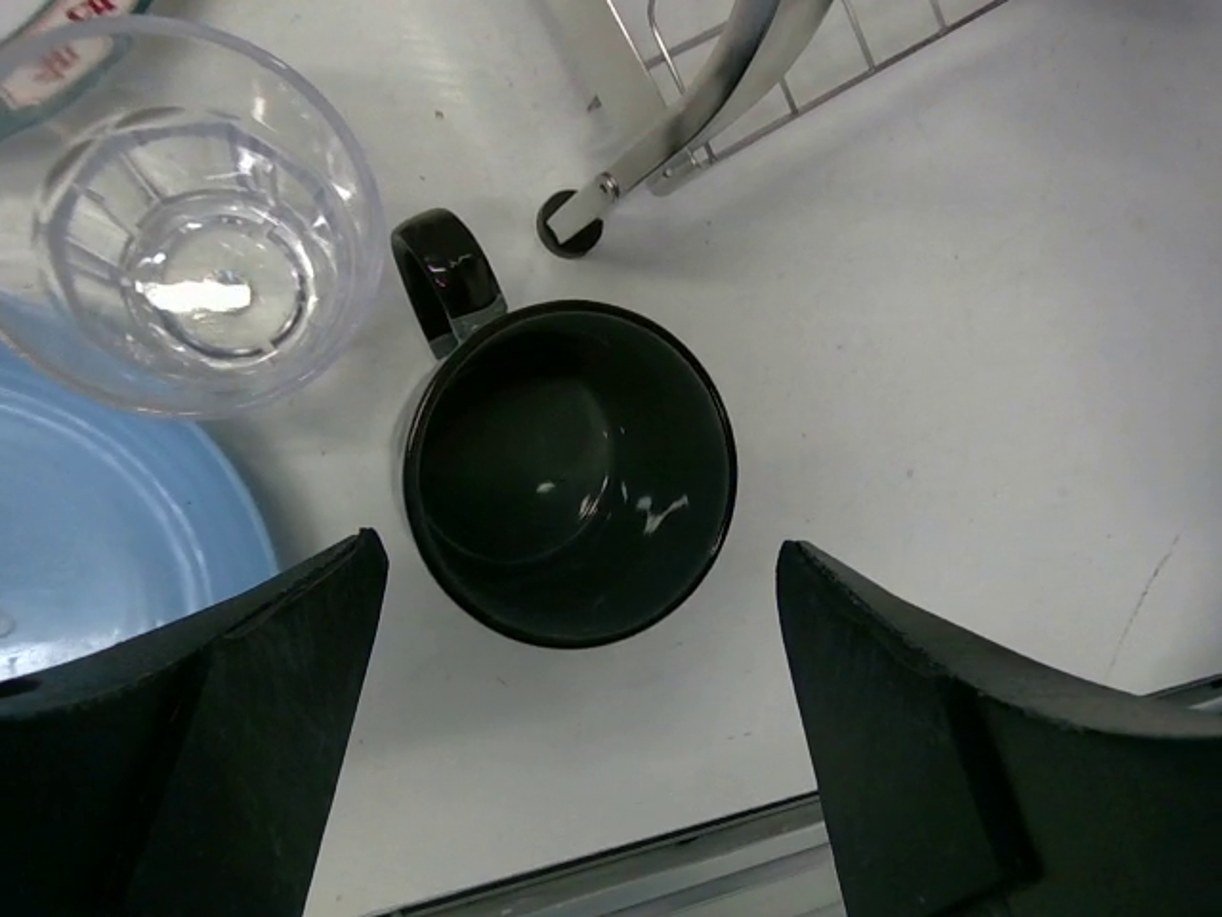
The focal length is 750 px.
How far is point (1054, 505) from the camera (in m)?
0.375
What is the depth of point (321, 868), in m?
0.259
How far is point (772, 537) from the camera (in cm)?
31.7
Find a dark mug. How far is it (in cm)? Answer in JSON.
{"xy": [569, 467], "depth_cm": 27.5}
